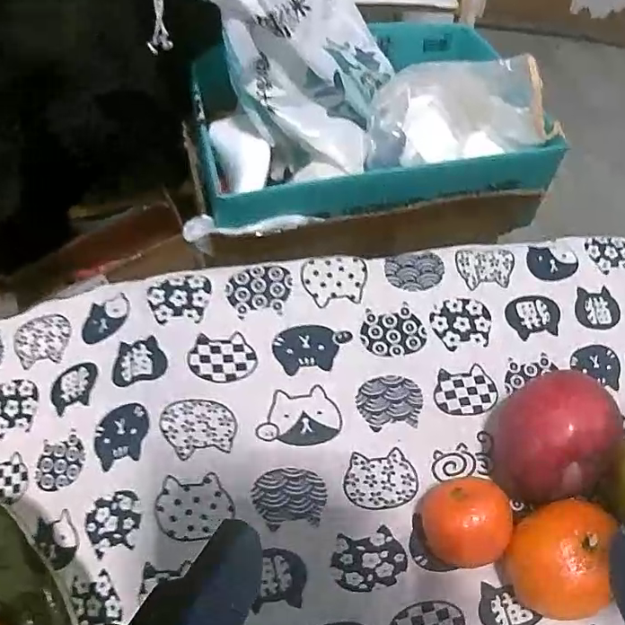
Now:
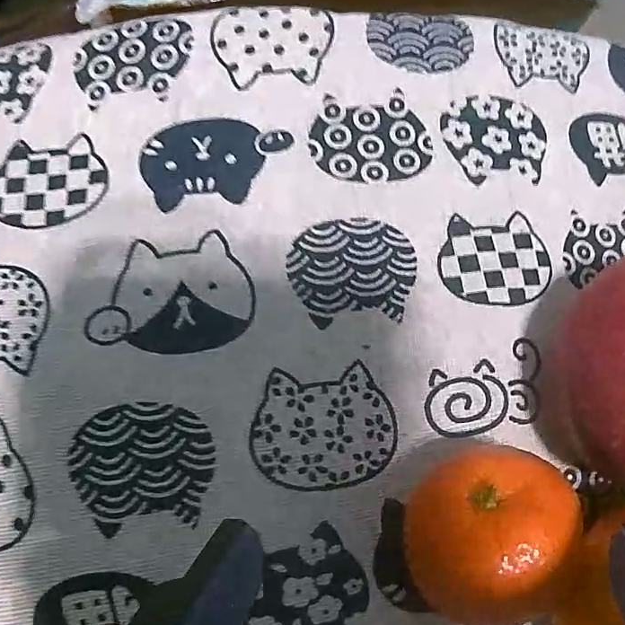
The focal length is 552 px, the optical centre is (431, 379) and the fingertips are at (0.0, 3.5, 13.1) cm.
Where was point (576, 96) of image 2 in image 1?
[507, 289]
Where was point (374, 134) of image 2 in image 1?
[394, 329]
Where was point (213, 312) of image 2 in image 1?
[320, 425]
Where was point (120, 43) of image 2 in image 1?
[251, 280]
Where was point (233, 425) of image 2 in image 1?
[335, 478]
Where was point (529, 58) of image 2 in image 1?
[477, 271]
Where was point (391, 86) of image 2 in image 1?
[401, 301]
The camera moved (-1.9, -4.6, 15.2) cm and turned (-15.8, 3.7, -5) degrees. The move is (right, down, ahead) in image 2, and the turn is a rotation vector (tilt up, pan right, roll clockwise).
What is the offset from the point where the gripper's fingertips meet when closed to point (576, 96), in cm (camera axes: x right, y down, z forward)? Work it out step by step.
In image 1: (507, 289)
Lens distortion: too large to triangulate
Depth by eye ≈ 19.3 cm
Right of the camera ≈ 5.7 cm
Down from the camera ≈ -11.2 cm
From the fingertips = (right, down, depth) − fingertips = (5.7, -11.2, 19.3) − (0.0, 3.5, 13.1) = (5.7, -14.7, 6.2) cm
Between the fingers? no
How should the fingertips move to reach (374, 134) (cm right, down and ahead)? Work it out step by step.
In image 1: (394, 329)
Lens distortion: too large to triangulate
Depth by eye ≈ 17.0 cm
Right of the camera ≈ -1.9 cm
Down from the camera ≈ -8.2 cm
From the fingertips = (right, down, depth) − fingertips = (-1.9, -8.2, 17.0) − (0.0, 3.5, 13.1) = (-1.9, -11.7, 3.9) cm
Between the fingers? no
